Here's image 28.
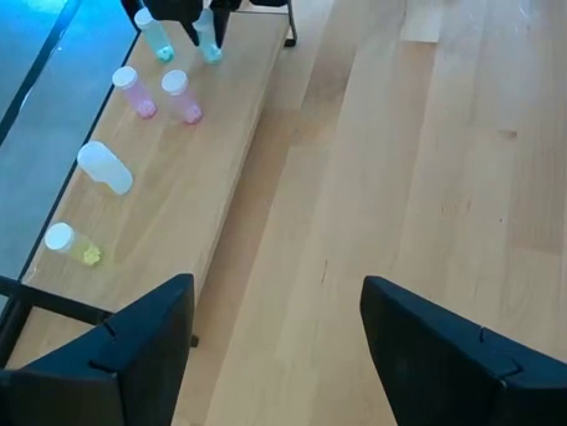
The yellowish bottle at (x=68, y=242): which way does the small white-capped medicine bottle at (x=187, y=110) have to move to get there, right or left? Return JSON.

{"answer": "left"}

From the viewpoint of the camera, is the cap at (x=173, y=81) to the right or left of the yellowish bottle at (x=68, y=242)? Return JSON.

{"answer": "right"}

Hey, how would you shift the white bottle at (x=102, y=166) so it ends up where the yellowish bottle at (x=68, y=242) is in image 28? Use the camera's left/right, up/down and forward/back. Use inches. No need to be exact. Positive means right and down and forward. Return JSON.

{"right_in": -1, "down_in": 3, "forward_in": -1}

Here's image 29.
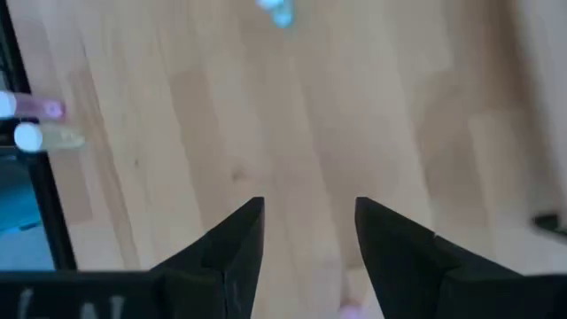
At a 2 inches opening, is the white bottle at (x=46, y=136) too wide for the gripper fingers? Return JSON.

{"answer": false}

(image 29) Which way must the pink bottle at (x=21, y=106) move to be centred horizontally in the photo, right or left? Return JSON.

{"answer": "right"}

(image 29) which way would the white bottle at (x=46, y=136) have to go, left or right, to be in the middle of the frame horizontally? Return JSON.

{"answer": "right"}

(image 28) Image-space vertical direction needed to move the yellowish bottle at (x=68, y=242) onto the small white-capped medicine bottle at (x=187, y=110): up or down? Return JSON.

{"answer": "up"}

